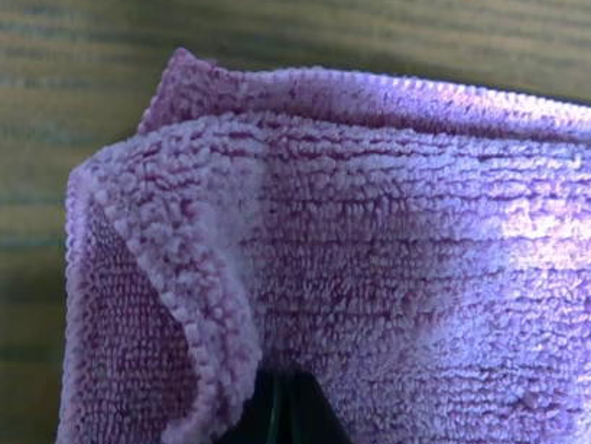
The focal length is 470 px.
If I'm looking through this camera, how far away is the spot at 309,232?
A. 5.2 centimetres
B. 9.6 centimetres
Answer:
B
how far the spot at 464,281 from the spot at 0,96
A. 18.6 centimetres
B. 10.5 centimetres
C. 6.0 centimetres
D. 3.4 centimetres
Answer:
B
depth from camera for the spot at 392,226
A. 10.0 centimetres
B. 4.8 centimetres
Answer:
A
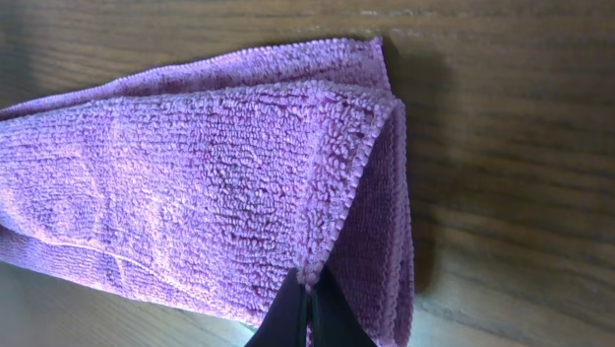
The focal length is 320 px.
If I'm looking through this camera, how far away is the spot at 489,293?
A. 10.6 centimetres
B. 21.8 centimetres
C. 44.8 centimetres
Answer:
A
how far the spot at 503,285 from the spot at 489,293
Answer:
0.5 centimetres
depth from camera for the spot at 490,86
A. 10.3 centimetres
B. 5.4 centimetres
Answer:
A
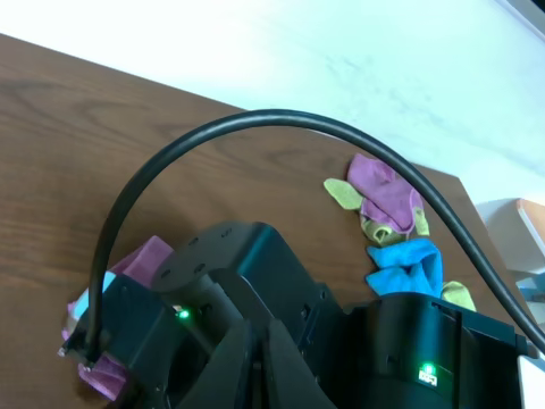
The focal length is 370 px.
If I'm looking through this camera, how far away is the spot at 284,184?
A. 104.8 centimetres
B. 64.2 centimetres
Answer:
B
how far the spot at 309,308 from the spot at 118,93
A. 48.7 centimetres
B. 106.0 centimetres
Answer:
A
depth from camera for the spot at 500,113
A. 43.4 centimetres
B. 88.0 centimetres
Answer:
B
